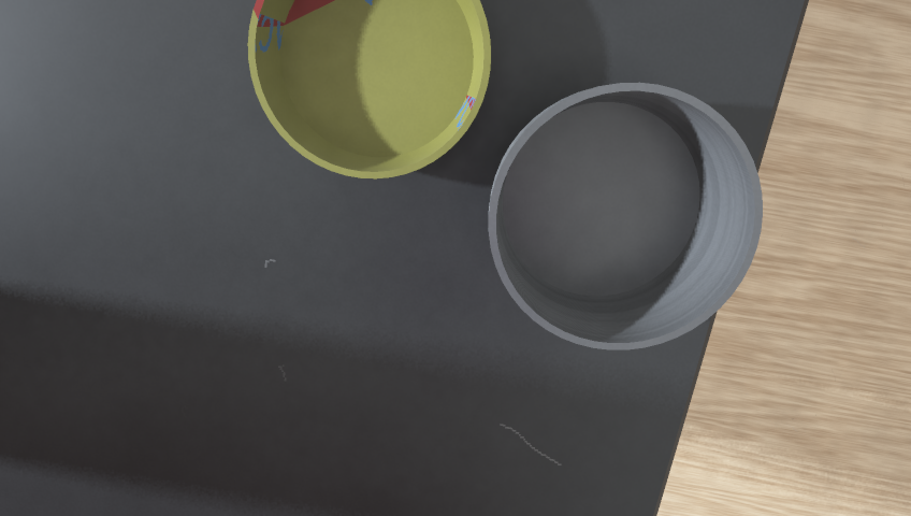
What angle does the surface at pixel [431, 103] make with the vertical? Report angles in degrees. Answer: 90°
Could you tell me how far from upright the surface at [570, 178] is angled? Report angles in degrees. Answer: 90°
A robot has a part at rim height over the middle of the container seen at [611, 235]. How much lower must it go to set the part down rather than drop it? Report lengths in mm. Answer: 29 millimetres
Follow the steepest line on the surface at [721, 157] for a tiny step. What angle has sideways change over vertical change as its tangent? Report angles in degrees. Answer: 4°
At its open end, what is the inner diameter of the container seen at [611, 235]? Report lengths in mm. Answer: 58 millimetres
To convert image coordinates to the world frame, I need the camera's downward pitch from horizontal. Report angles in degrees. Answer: 76°
